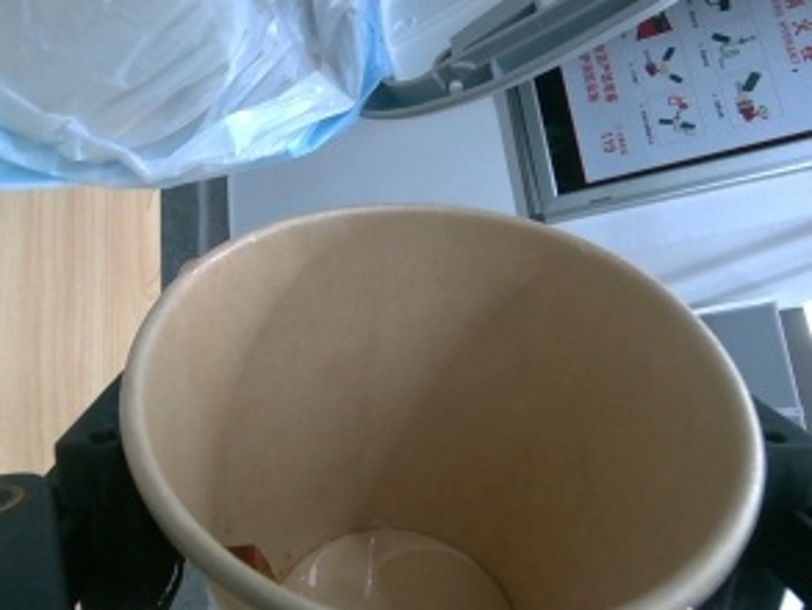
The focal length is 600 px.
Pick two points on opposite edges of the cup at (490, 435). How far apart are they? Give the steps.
Real size ≈ 7.1 cm
Edge pixels: (123, 435), (760, 435)
Size in the image = 760 - 123 = 637 px
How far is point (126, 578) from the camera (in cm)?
7.4
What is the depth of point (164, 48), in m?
0.14
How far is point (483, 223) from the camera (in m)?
0.10
